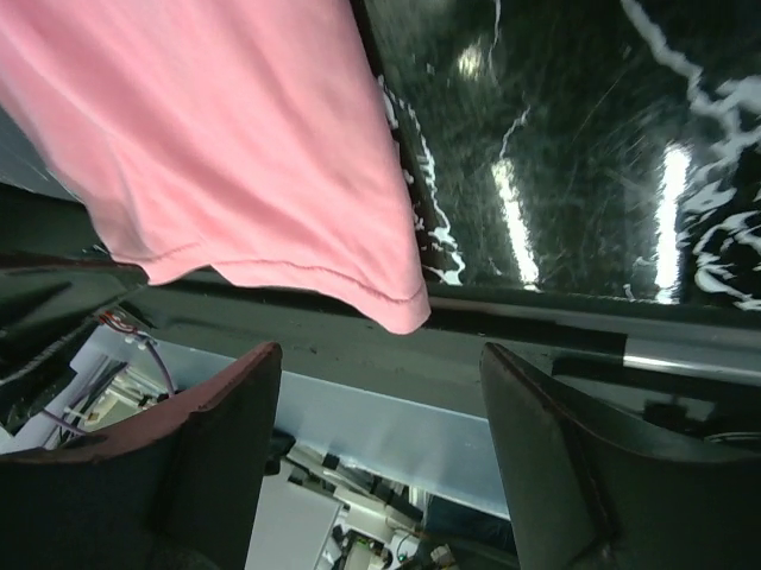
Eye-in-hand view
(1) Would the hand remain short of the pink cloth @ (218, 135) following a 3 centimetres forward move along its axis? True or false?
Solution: True.
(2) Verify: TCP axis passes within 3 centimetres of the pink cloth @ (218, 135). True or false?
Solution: False.
